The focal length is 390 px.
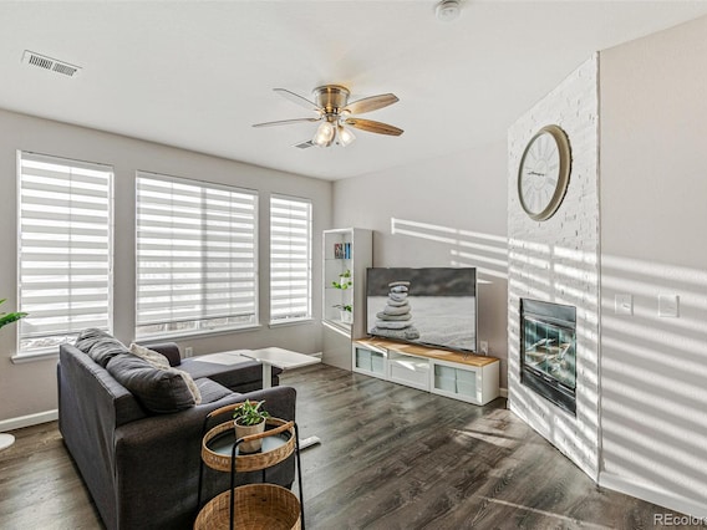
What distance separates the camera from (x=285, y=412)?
7.81ft

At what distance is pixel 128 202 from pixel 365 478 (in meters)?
3.39

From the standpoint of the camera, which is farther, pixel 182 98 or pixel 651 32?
pixel 182 98

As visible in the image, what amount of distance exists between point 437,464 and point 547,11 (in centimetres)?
285

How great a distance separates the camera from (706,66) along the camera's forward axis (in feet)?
7.36

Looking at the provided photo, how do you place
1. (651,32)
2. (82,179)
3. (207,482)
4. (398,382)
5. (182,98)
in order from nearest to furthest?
(207,482), (651,32), (182,98), (82,179), (398,382)

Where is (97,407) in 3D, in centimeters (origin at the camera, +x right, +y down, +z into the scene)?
(-137, 76, 205)

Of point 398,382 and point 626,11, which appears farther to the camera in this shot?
point 398,382

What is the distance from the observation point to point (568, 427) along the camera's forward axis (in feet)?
9.53

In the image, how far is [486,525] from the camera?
2.17 meters

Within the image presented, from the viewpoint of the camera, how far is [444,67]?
8.78ft

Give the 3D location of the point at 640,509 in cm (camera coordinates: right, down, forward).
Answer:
(164, 140, 234)

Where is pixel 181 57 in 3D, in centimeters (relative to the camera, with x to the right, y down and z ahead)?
(-110, -132, 246)

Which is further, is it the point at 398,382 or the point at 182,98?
the point at 398,382

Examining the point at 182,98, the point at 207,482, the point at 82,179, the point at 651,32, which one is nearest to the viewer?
the point at 207,482

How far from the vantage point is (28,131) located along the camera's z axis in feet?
10.9

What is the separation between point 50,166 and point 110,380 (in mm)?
2546

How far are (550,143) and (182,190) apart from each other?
368 cm

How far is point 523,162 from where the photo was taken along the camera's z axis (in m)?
3.53

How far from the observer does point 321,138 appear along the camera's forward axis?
2900 millimetres

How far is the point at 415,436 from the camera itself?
3.26 m

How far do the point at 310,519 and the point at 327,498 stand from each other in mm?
206

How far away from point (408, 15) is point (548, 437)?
3.13 m
